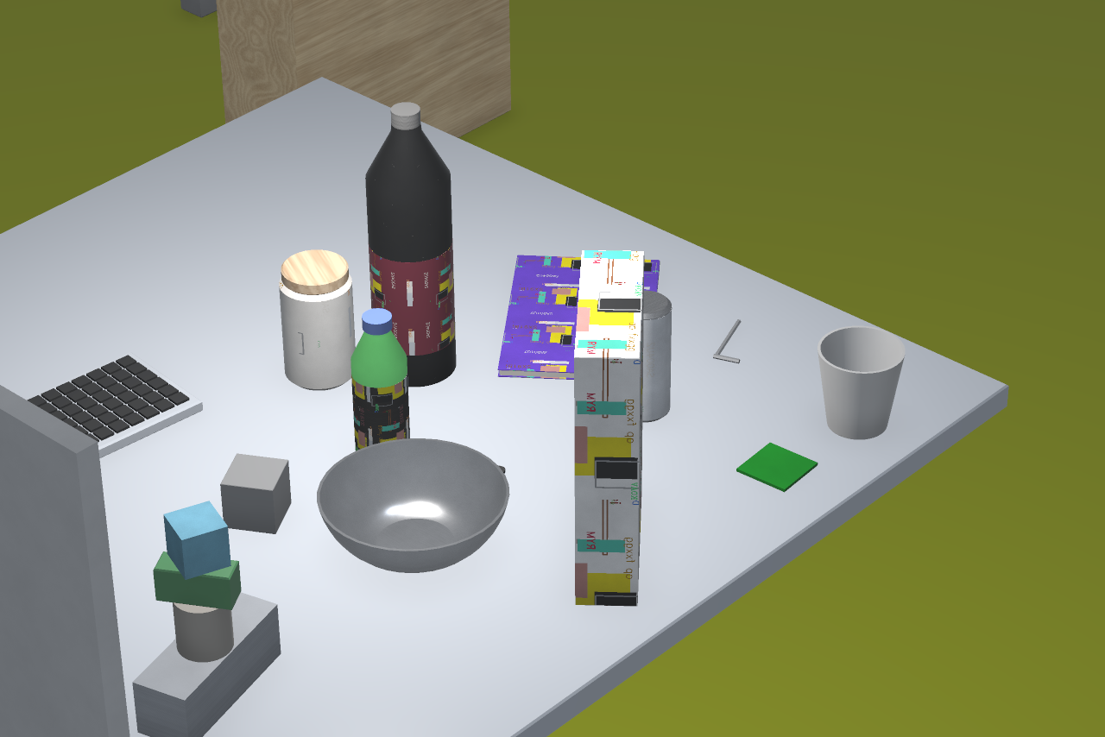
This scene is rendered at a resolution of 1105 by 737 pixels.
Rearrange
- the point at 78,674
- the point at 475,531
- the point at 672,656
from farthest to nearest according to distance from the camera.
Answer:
the point at 672,656
the point at 475,531
the point at 78,674

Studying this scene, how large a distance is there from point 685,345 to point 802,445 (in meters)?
0.22

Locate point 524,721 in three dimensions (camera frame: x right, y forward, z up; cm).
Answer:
(-2.6, 277.7, -32.2)

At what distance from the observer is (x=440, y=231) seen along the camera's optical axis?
3148mm

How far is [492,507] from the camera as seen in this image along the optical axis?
299.8 centimetres

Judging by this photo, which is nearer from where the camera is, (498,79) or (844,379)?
(844,379)

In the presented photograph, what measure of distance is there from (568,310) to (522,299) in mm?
56

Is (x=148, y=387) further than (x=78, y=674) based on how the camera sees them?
Yes

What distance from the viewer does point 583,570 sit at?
114.03 inches

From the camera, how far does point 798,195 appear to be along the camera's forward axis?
4998 mm

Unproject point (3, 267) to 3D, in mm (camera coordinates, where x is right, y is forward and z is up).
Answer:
(-621, 3445, 114)

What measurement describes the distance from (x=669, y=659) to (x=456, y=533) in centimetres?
103.8

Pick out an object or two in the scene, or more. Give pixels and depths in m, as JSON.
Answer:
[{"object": "tile", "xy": [777, 467], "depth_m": 3.103}]

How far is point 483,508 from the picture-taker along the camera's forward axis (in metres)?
3.01

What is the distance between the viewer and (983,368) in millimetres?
4566

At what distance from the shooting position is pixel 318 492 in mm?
2971

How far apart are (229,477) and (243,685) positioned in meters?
0.27

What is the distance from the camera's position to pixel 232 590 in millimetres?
2724
